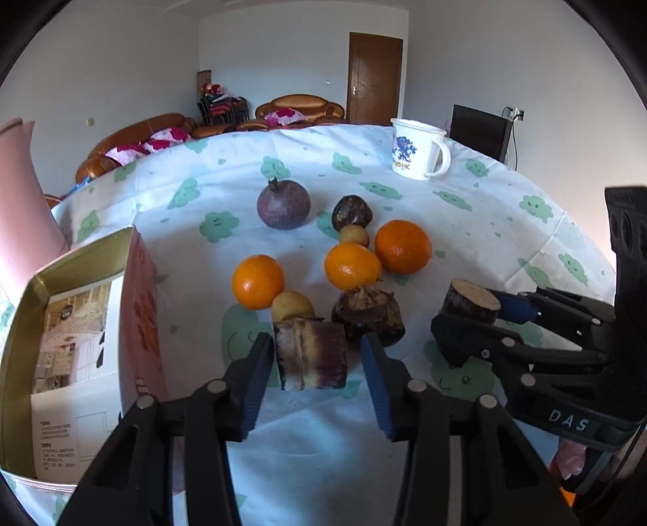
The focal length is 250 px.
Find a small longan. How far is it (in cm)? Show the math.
Location: (351, 232)
Edges: (339, 232), (369, 237)
Apparent size = √((369 − 339)² + (237 − 232)²) = 30 px
Physical size ≈ 2.6 cm
Depth = focal length × physical size ÷ apparent size = 250 × 2.6 ÷ 30 = 21.7 cm
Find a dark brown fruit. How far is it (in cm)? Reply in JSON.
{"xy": [351, 211], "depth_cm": 22.3}
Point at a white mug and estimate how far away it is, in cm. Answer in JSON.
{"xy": [419, 143], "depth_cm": 33.1}
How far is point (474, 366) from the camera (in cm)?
13.2
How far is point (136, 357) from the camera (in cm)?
9.8
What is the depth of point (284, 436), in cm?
10.5
